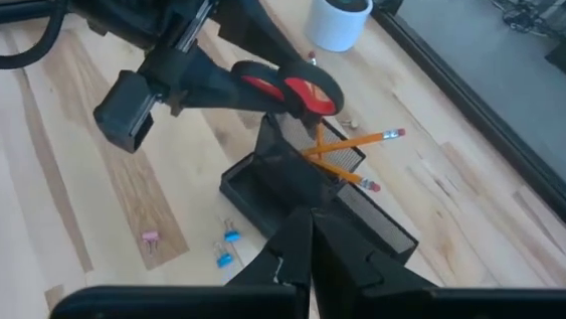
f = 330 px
estimated depth of the surface at (x=405, y=11) = 2.26 m.
the surface at (x=47, y=192) depth (from camera) = 0.34 m.
the surface at (x=482, y=41) to the surface at (x=468, y=25) dist = 0.17 m.
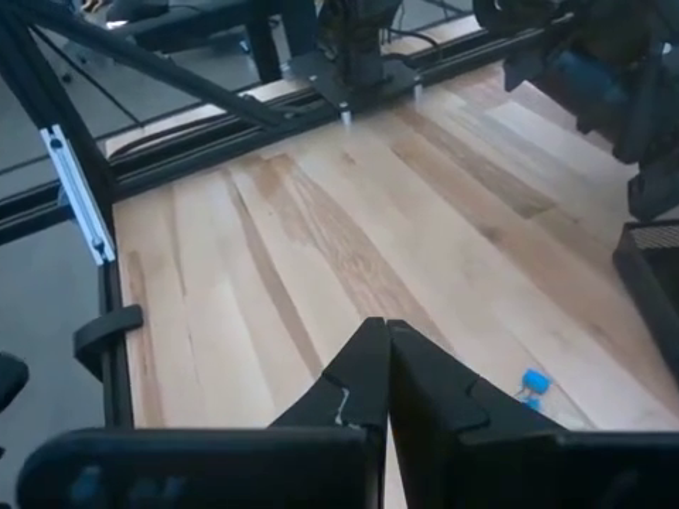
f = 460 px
estimated depth of the surface at (x=468, y=122) = 0.55 m.
the surface at (x=327, y=89) depth (from camera) = 0.62 m.
the surface at (x=468, y=122) to the surface at (x=432, y=303) dist = 0.28 m.
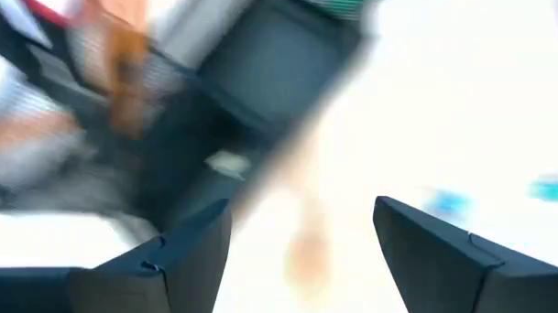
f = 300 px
estimated depth of the surface at (x=227, y=16) = 0.24 m.
the surface at (x=460, y=289) depth (from camera) = 0.06 m.
the surface at (x=339, y=218) to the surface at (x=224, y=48) dist = 0.15 m.
